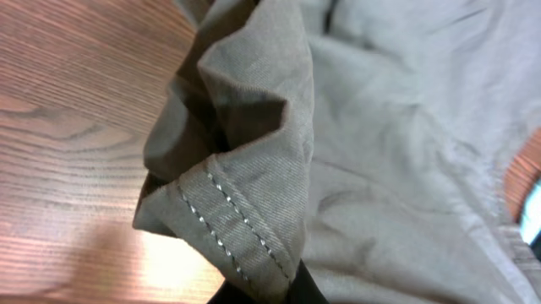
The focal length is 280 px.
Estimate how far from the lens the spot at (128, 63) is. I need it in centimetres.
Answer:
21.9
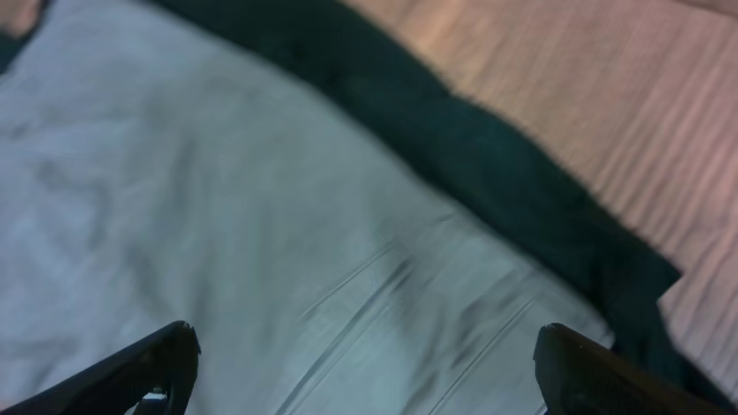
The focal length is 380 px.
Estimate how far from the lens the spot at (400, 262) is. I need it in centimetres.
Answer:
22.0
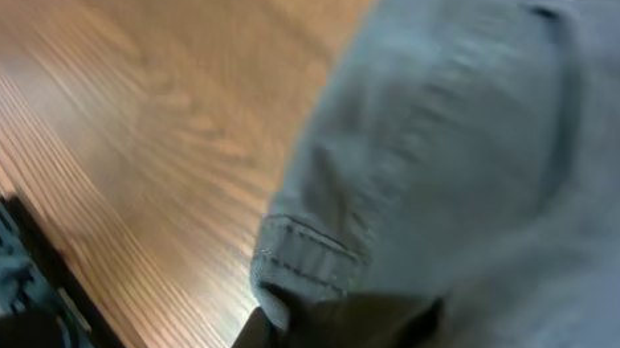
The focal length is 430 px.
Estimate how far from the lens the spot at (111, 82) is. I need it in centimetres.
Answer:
35.7
